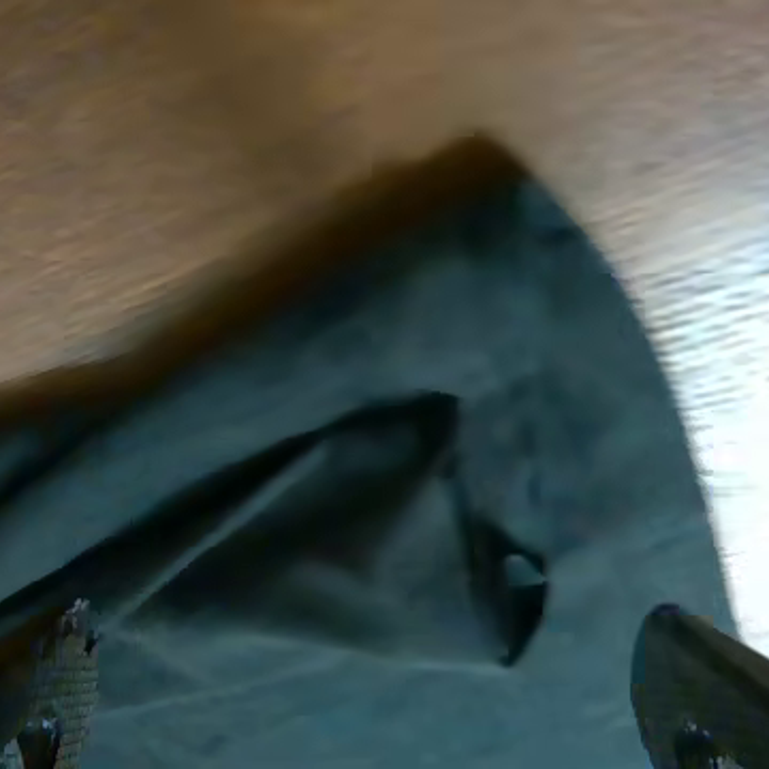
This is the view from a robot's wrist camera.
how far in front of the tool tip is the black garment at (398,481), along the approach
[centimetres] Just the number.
6.8

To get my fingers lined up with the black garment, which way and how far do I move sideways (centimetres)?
0.7 right

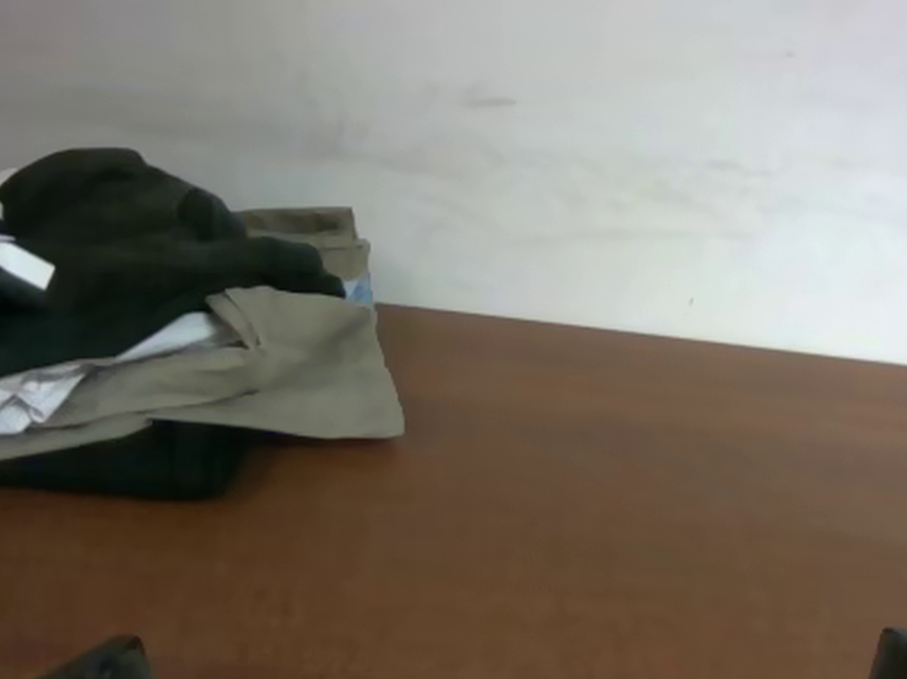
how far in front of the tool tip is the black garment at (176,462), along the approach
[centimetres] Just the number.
24.5

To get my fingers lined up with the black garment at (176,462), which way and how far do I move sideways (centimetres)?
17.0 left

